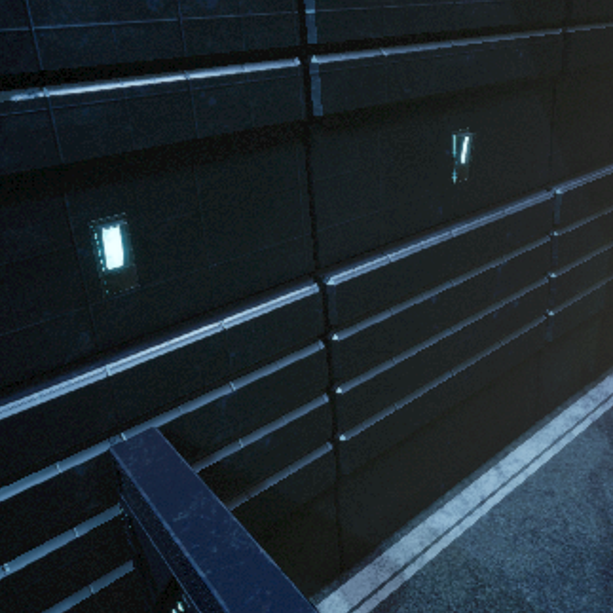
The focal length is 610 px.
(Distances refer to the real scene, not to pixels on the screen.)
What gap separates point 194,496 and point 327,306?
347cm

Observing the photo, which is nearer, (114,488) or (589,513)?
(114,488)

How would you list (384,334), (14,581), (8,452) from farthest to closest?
(384,334)
(14,581)
(8,452)

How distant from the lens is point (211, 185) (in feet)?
24.7

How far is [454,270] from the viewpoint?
34.9 ft

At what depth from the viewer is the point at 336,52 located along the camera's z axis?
312 inches

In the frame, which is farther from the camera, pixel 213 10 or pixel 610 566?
pixel 610 566

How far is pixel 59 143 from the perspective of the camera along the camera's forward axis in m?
6.17

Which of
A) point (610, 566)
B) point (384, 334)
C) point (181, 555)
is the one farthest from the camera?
point (610, 566)

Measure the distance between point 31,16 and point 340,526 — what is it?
927 cm

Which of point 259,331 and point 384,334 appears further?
point 384,334

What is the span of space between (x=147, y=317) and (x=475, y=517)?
8296 mm

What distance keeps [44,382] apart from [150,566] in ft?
8.15

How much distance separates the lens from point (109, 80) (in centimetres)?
629

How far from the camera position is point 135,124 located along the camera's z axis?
257 inches

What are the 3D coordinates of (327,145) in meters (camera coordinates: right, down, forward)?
(0.31, -2.31, 8.37)

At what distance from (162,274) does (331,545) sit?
6.28 meters

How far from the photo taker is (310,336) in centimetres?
907

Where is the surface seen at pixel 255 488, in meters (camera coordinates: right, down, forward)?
(-0.71, 2.62, 9.50)

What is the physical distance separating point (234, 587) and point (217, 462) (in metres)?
3.10

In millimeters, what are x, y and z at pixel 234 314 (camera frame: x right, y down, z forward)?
(-933, 54, 8292)

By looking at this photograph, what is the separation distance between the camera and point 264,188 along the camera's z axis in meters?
8.01

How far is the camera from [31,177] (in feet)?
20.8
